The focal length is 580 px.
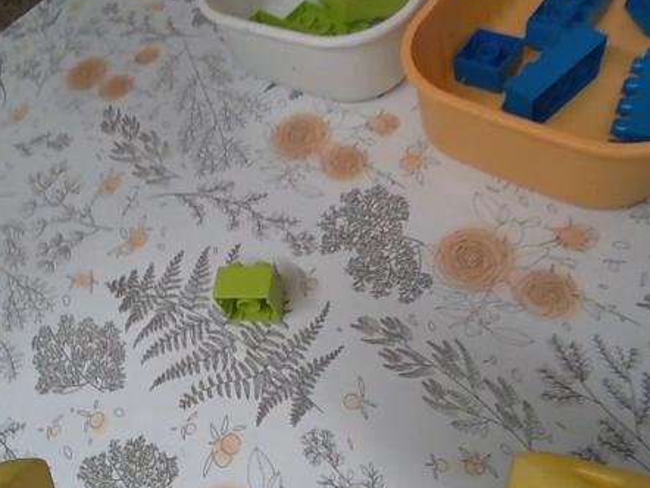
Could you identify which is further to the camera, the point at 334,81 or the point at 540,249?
the point at 334,81

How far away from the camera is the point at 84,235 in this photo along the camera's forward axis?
0.384m

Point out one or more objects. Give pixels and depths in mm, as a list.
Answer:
- floral tablecloth (19,206): 410 mm
- blue bricks (558,65): 342 mm

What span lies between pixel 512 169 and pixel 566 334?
93 millimetres

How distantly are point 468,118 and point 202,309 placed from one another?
18.2 centimetres

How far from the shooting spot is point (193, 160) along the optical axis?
1.323ft

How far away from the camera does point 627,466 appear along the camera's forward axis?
0.259 metres

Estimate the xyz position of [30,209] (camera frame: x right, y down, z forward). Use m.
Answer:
(-0.218, -0.026, 0.406)

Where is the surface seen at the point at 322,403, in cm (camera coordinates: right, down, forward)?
(-0.2, 8.2, 29.5)

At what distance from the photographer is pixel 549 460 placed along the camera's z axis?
3.42 inches

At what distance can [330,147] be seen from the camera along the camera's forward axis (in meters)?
0.387

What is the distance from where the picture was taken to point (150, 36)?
1.611 feet

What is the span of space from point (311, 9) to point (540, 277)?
26.9 centimetres

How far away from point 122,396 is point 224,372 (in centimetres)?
6.1

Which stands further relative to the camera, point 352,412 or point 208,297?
point 208,297

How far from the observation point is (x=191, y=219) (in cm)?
37.5

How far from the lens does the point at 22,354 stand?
341mm

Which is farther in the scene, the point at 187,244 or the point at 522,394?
the point at 187,244
